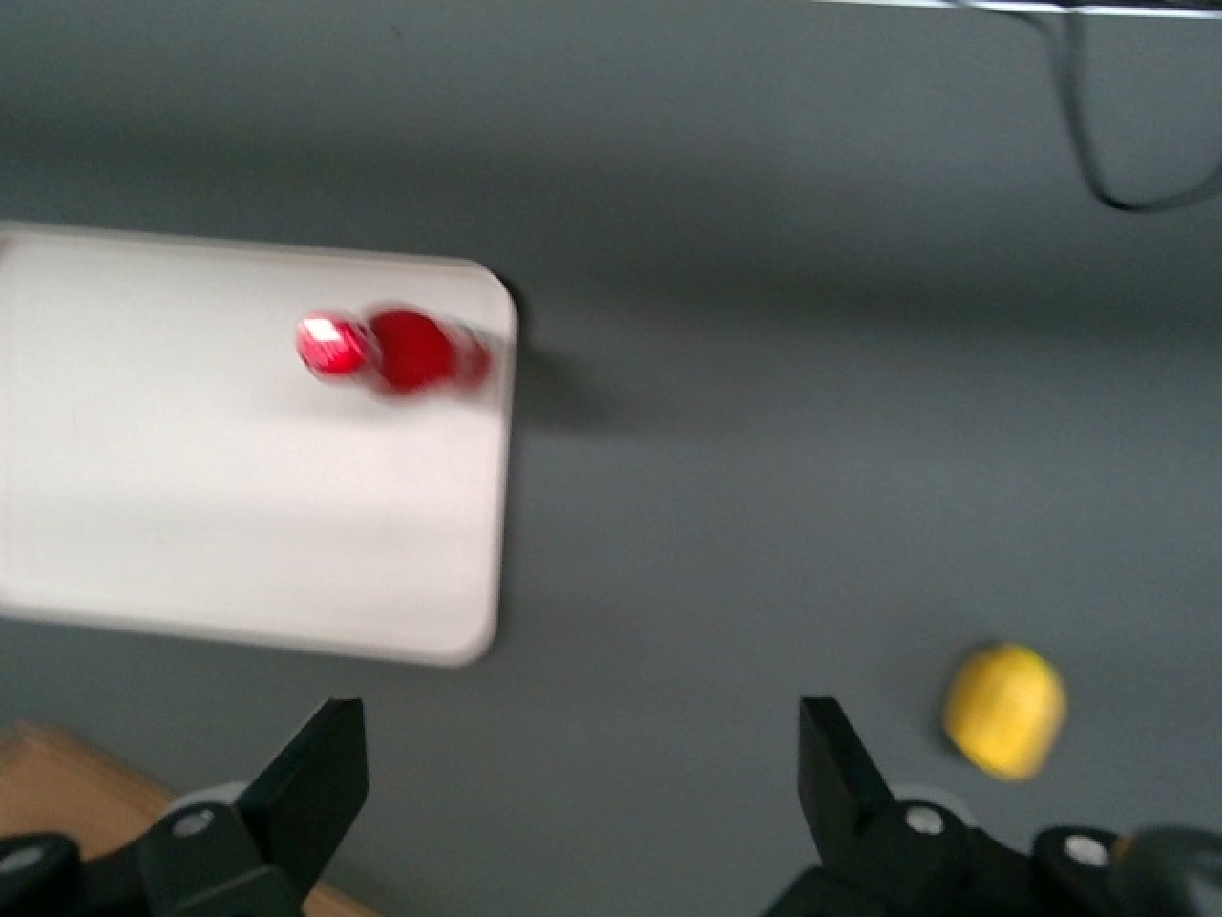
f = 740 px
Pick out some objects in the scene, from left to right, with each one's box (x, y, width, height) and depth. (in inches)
white tray: [0, 225, 516, 440], 19.6 in
yellow object: [943, 644, 124, 137], 18.0 in

